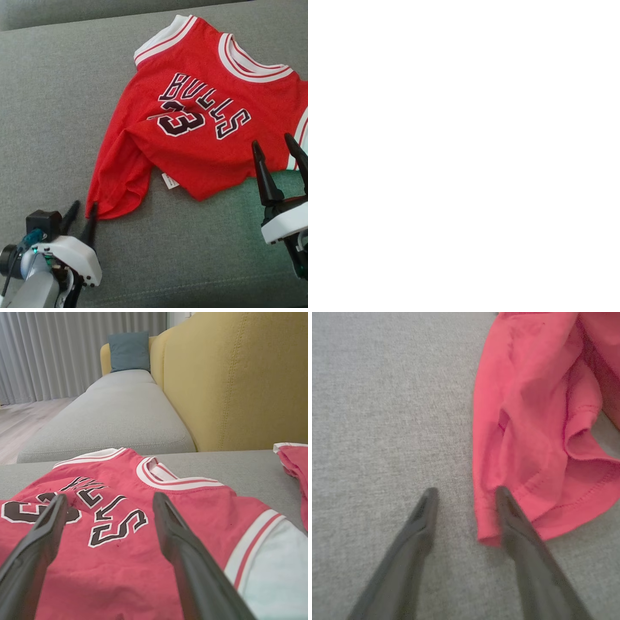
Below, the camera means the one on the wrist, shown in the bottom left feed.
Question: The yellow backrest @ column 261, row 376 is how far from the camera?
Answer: 0.489 m

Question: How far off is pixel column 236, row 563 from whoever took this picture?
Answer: 0.204 m

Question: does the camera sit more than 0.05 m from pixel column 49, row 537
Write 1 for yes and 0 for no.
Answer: 1

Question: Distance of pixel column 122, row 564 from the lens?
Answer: 0.177 m

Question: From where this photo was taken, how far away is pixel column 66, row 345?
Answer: 3.182 m

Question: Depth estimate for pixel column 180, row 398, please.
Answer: 0.890 m

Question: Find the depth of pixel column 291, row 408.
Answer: 0.515 m

